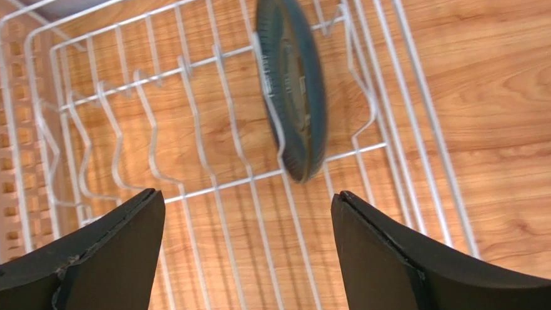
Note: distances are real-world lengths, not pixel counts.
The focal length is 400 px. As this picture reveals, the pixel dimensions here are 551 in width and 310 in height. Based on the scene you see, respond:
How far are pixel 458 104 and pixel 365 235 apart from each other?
0.269 metres

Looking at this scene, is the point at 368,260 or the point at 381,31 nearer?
the point at 368,260

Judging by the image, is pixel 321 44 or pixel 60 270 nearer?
pixel 60 270

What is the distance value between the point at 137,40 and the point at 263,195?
0.643 ft

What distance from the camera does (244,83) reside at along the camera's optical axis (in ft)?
1.197

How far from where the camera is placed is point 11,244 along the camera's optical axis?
304 mm

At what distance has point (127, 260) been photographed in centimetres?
10.8

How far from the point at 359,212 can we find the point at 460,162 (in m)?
0.249

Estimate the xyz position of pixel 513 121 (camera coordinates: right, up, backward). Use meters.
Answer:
(0.187, 0.026, -0.330)

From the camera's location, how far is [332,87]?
35.3cm

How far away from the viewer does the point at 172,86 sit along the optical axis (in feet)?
1.231

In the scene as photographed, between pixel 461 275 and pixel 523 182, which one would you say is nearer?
pixel 461 275

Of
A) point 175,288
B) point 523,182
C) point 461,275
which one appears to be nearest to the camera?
point 461,275

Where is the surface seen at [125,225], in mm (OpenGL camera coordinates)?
(-41, -19, -106)

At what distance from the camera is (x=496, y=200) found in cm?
32.7

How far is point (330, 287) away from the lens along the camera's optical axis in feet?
1.116

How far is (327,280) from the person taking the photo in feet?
1.119

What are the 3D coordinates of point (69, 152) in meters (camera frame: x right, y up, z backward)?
(-0.203, 0.002, -0.381)

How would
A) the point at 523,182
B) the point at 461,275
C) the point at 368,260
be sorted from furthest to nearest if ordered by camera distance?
the point at 523,182 → the point at 368,260 → the point at 461,275

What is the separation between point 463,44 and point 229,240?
0.256 metres

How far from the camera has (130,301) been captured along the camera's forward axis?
10.9 centimetres

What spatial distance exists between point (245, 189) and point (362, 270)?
25.2 cm

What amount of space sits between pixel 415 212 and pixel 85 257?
0.295 m
